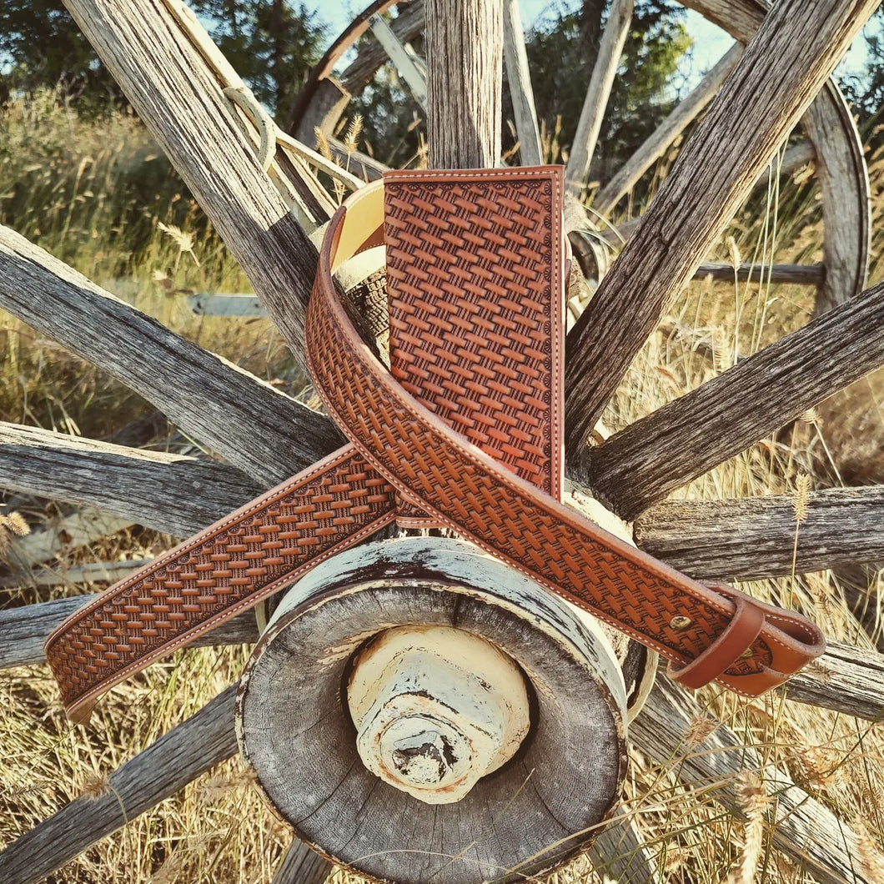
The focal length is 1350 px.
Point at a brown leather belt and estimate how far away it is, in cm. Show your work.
Pixel: (433, 459)
Edges: (46, 645), (810, 623)
Span in pixels = sqrt((810 - 46)^2 + (645 - 623)^2) = 764 px
Physical span ≈ 37.4 cm
Distance from the camera = focal length * physical span / span in pixels = 1350 * 37.4 / 764 = 66.1 cm
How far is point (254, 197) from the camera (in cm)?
74.3
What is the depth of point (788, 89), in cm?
66.6
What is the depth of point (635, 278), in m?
0.711
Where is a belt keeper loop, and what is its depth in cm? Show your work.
Pixel: (722, 647)
Edges: (682, 686), (761, 610)
Span in pixels = sqrt((761 - 682)^2 + (686 - 610)^2) = 110 px
Physical span ≈ 5.2 cm
Distance from the camera = focal length * physical span / span in pixels = 1350 * 5.2 / 110 = 63.8 cm
